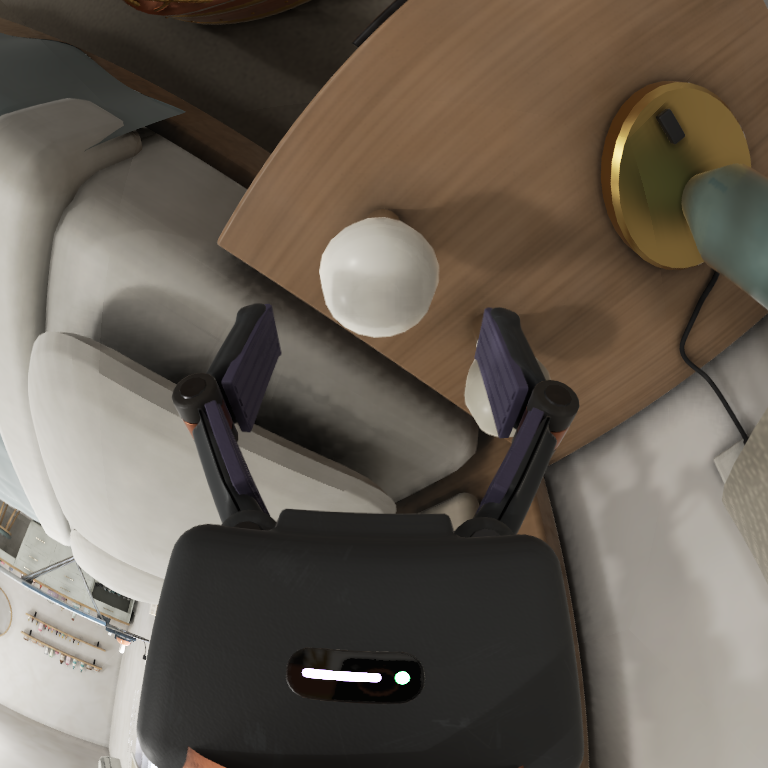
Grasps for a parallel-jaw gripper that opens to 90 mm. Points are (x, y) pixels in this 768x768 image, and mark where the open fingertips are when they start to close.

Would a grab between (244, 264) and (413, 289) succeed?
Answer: No

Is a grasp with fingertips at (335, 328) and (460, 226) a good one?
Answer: Yes

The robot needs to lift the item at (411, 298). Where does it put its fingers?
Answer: [[303, 263], [456, 275]]

